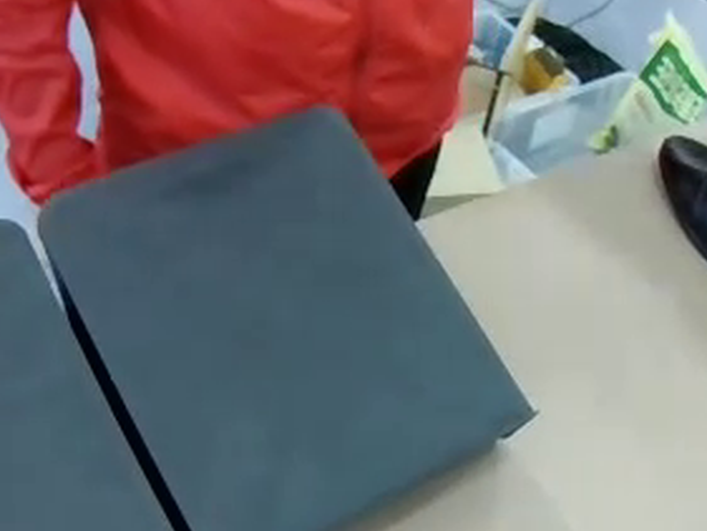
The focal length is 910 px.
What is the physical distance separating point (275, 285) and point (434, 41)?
0.299 metres

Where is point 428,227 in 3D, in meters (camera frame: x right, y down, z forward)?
(0.059, -0.030, 0.714)

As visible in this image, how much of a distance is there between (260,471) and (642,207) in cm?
43.9

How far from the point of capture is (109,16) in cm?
65.1

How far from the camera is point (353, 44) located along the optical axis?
2.230 ft

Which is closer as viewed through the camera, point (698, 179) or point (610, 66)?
point (698, 179)

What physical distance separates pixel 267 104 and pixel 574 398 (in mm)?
316

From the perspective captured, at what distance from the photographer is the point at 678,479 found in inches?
22.83

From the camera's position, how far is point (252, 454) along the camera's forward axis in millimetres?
482

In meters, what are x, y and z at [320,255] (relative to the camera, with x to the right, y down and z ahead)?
(-0.020, -0.006, 0.553)

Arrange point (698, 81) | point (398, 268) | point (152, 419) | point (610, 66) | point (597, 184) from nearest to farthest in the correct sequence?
point (152, 419) → point (398, 268) → point (597, 184) → point (698, 81) → point (610, 66)

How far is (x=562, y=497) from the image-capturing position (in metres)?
0.565

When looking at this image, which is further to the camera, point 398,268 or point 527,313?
point 527,313

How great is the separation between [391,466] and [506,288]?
8.94 inches

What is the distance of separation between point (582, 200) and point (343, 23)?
0.834 ft

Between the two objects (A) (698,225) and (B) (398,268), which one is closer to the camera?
(B) (398,268)

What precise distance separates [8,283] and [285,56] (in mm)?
269

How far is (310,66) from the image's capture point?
67.1 cm

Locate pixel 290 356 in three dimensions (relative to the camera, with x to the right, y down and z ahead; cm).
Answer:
(-3.6, 5.1, 51.5)

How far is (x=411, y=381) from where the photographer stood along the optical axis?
525 mm

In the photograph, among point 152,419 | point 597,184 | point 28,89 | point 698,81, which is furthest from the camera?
point 698,81

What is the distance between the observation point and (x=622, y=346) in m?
0.653

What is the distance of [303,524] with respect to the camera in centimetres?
46.9
